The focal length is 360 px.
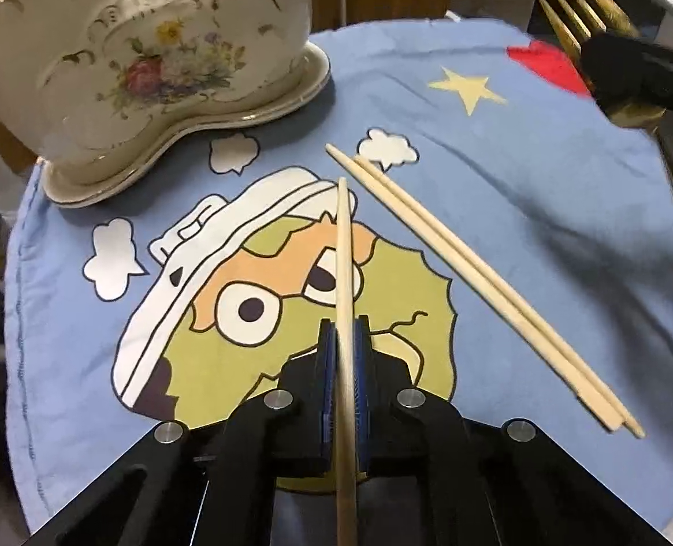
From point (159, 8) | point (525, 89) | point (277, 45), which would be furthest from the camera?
point (525, 89)

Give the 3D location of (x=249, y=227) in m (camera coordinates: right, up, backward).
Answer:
(-0.039, 0.020, -0.157)

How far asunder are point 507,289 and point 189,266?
137 mm

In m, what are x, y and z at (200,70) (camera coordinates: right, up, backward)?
(-0.062, 0.089, -0.132)

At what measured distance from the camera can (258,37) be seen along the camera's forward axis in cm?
12.6

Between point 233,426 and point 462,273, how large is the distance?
0.107m

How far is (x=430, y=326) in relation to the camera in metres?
0.134

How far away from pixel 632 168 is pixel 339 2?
103.9cm

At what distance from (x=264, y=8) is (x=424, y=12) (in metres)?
0.668

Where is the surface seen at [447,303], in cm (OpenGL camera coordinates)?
(4.4, -1.3, -13.7)

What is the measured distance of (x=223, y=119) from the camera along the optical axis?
0.527 feet

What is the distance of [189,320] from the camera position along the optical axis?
13.8 cm

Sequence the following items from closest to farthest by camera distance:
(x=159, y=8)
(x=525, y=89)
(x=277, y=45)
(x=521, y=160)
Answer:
(x=159, y=8) → (x=277, y=45) → (x=521, y=160) → (x=525, y=89)

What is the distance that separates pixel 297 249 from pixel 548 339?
113 millimetres

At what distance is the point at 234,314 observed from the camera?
139 mm

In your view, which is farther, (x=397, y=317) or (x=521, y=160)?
(x=521, y=160)

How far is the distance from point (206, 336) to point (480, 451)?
108 mm

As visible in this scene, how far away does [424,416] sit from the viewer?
0.075 m

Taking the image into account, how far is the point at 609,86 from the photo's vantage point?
0.068 metres

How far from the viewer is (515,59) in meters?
0.219

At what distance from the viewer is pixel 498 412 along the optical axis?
0.116 meters

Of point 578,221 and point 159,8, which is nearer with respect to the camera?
point 159,8

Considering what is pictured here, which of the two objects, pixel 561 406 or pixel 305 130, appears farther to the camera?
pixel 305 130
